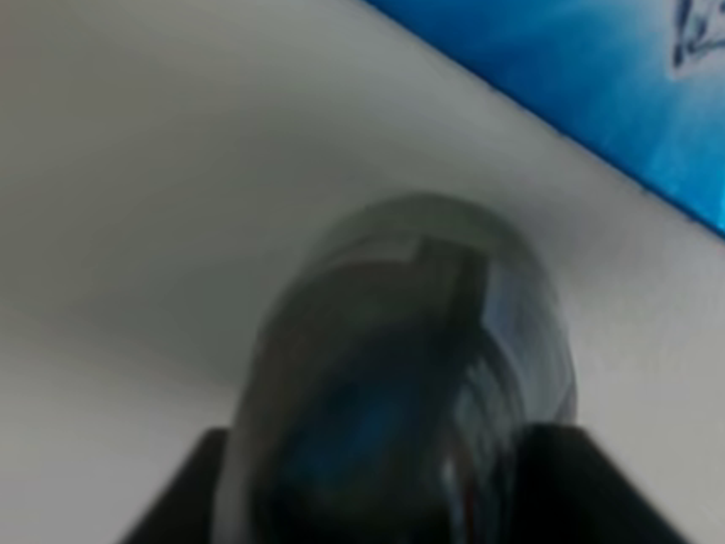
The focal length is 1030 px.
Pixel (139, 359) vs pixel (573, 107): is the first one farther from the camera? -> yes
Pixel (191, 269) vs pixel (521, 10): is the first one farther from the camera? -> yes
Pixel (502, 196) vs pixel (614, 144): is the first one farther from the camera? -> yes
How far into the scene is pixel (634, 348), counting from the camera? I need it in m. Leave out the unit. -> 0.173
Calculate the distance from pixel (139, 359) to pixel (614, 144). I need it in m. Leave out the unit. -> 0.099
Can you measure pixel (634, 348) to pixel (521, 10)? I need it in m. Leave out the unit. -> 0.075
